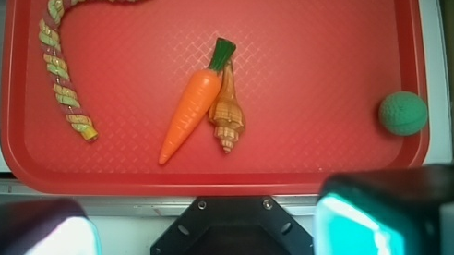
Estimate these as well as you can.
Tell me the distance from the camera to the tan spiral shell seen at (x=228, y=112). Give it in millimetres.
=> 268 millimetres
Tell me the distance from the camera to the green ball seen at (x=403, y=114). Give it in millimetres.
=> 261 millimetres
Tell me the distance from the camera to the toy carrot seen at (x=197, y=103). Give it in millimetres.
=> 273 millimetres
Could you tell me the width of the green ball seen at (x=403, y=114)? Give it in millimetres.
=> 41 millimetres
